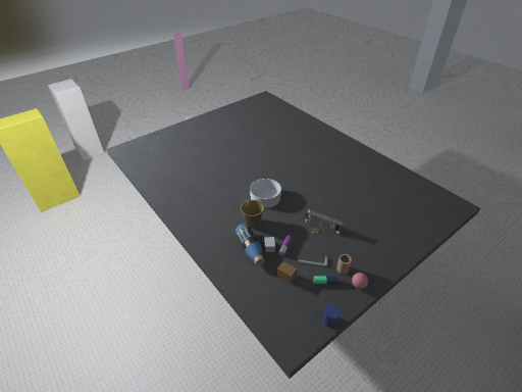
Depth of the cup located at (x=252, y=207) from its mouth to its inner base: 0.069 metres
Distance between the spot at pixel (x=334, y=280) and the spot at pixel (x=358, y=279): 0.064 metres
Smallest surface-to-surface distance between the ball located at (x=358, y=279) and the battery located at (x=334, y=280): 0.033 metres
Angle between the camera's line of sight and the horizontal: 42 deg
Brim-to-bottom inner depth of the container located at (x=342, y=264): 0.043 metres
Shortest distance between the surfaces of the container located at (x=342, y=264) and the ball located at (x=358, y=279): 0.025 metres
